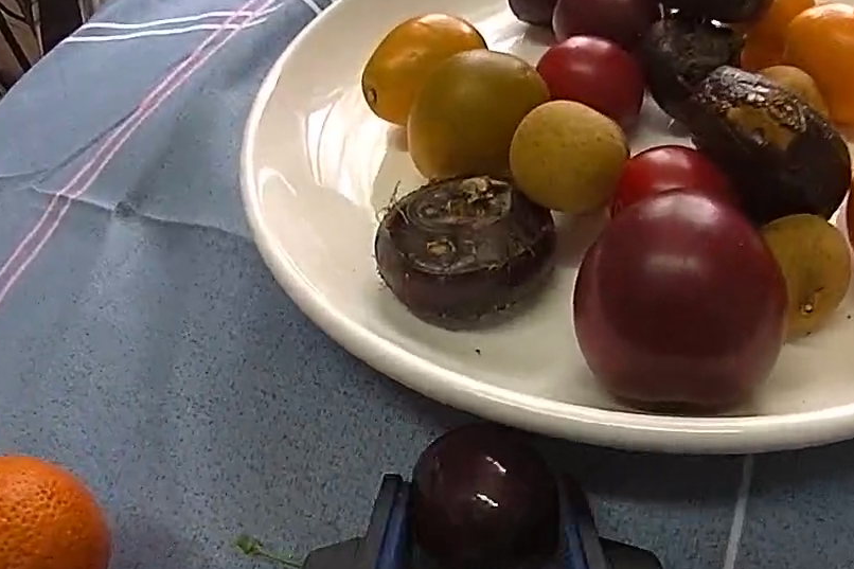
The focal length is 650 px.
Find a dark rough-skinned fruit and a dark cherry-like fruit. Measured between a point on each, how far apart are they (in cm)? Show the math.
Dark rough-skinned fruit: pixel (771, 142), depth ≈ 12.3 cm
Dark cherry-like fruit: pixel (482, 496), depth ≈ 11.0 cm
Gap in the image plane ≈ 9.1 cm
Depth gap = 12.3 - 11.0 = 1.3 cm
Straight-line distance = sqrt(gap in the image plane^2 + depth gap^2) = sqrt(9.1^2 + 1.3^2) = 9.2 cm
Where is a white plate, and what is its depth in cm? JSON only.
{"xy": [318, 165], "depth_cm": 18.8}
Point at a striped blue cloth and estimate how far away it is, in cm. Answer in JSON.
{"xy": [70, 295], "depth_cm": 20.3}
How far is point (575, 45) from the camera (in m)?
0.175
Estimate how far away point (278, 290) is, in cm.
18.4
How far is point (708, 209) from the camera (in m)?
0.113
